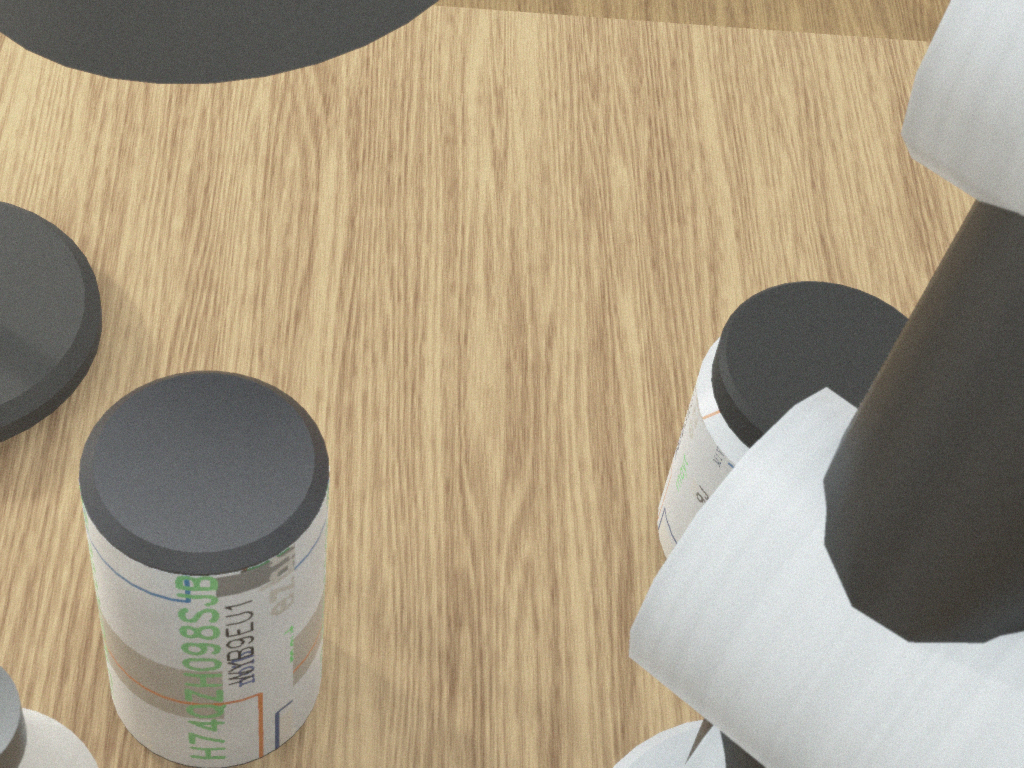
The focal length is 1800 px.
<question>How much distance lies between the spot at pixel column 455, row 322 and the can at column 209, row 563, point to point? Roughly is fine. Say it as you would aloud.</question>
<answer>twenty-three centimetres</answer>
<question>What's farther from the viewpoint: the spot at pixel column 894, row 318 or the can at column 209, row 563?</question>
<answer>the spot at pixel column 894, row 318</answer>
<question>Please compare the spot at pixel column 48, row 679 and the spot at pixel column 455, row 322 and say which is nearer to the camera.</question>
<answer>the spot at pixel column 48, row 679</answer>
